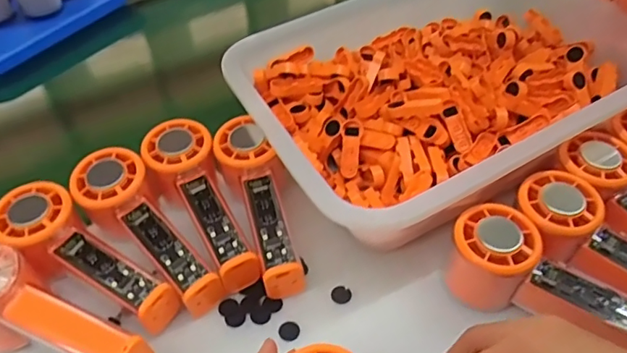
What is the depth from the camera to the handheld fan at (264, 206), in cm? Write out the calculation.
Edge pixels: (231, 119), (297, 294)
Actual size across the view: about 15.0 cm
Apparent size = sqrt((297 - 231)^2 + (294 - 119)^2) = 187 px
Focal length: about 520 px
Depth = focal length * actual size / apparent size = 520 * 15.0 / 187 = 41.7 cm
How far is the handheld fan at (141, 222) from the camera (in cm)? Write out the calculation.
Edge pixels: (86, 156), (217, 303)
Actual size across the view: about 15.5 cm
Apparent size = sqrt((217 - 86)^2 + (303 - 156)^2) = 197 px
Depth = focal length * actual size / apparent size = 520 * 15.5 / 197 = 40.9 cm
